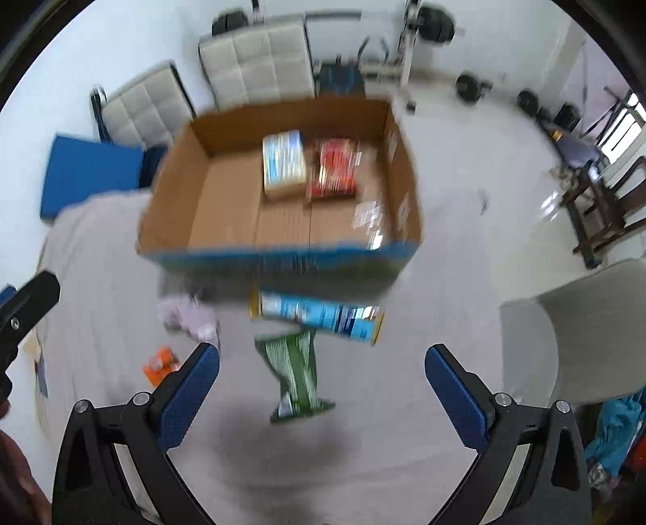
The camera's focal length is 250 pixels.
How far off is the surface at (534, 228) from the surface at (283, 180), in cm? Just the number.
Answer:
150.9
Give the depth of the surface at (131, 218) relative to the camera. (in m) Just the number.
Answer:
0.345
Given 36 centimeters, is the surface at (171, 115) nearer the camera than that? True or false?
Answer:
False
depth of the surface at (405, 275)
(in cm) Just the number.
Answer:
29.3
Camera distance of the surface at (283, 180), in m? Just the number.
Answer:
0.292
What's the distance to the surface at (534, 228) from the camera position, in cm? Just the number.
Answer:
105.5
